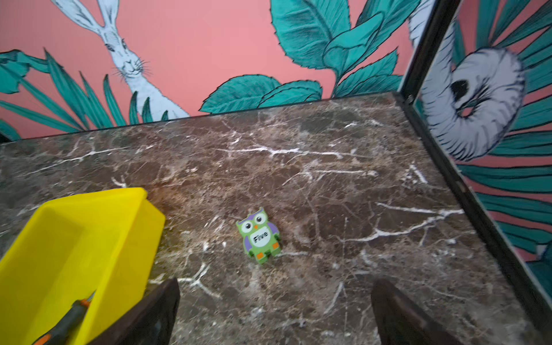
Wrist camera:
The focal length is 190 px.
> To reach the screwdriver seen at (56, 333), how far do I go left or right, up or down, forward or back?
Left 27.0 cm, down 18.3 cm, forward 7.4 cm.
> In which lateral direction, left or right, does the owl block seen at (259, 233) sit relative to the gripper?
Left.
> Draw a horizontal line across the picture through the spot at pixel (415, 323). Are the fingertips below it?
No.
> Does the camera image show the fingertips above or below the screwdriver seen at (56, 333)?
Above.
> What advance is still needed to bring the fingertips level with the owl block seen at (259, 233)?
15.9 cm.
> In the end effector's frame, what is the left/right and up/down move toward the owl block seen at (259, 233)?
Left 1.8 cm, down 11.0 cm.
